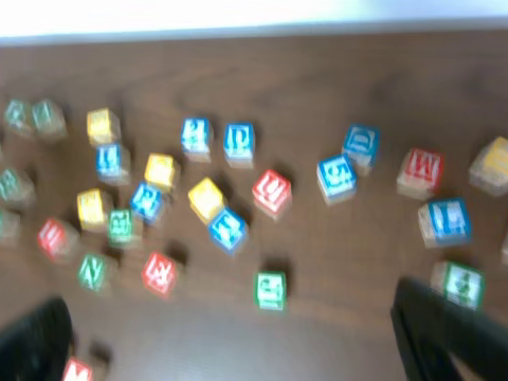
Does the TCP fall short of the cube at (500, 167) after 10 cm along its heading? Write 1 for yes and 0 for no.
1

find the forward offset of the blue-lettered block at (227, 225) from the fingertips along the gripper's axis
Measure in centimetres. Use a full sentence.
The blue-lettered block at (227, 225) lies ahead of the gripper tips, along the gripper axis, by 23.6 cm.

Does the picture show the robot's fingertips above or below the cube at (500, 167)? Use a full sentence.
The robot's fingertips appear below the cube at (500, 167) in the picture.

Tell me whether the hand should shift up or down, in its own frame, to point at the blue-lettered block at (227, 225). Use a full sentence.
In the tool frame, pointing straight at the blue-lettered block at (227, 225) requires the gripper to move down.

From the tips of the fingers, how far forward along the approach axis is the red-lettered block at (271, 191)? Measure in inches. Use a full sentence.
In the pointing direction, the distance still to close between the jaws and the red-lettered block at (271, 191) is 9.9 in.

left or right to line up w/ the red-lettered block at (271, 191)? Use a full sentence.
With respect to the fingers, the red-lettered block at (271, 191) is located on the right.

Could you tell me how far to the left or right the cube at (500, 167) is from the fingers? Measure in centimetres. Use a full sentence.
Lining my fingers up with the cube at (500, 167) takes a sideways move of 25.6 cm to the right.

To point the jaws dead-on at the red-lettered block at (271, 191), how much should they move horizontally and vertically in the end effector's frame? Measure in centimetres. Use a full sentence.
To center the red-lettered block at (271, 191) on the tool axis, the gripper moves 5.2 cm to the right and 7.9 cm down.

